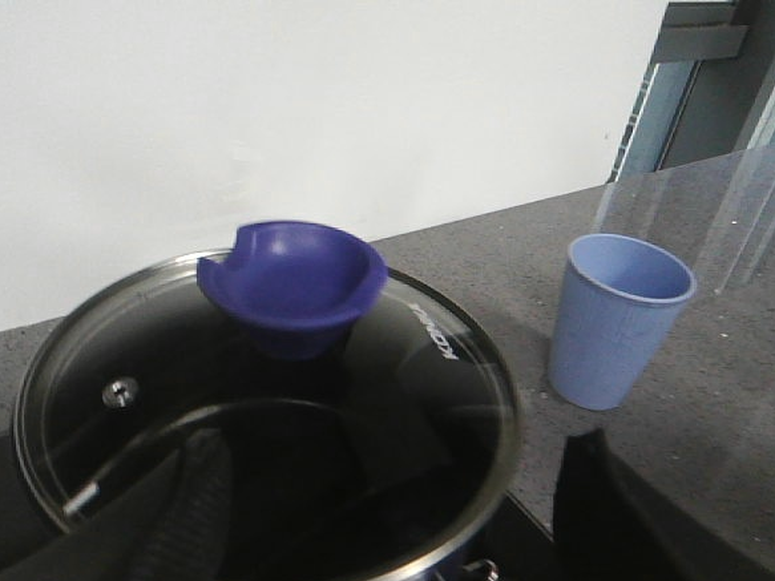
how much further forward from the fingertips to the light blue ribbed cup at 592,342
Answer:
29.5 cm
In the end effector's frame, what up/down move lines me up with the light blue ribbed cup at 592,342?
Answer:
11.0 cm down
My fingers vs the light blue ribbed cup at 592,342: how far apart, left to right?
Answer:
13.1 cm right
